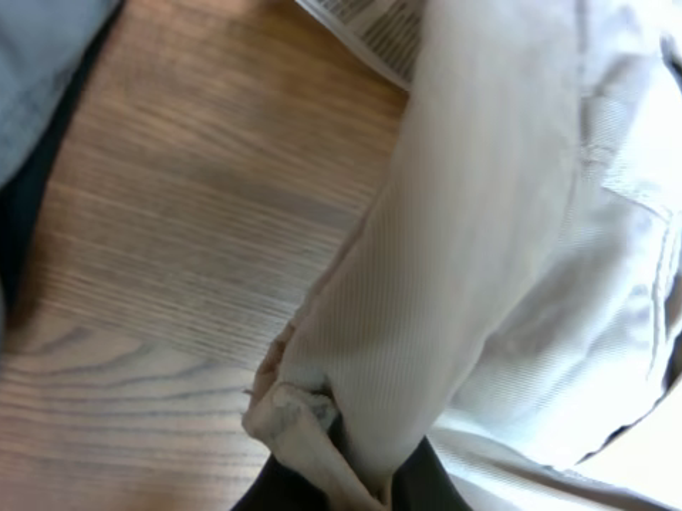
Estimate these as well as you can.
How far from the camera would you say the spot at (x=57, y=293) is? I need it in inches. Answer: The depth is 8.4 in.
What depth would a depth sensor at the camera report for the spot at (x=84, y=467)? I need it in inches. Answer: About 9.5 in from the camera.
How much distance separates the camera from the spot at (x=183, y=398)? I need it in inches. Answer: 9.1 in, roughly.
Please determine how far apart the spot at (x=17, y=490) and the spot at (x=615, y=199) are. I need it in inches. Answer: About 12.5 in.
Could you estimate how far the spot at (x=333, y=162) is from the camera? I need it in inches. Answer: Depth: 7.9 in.
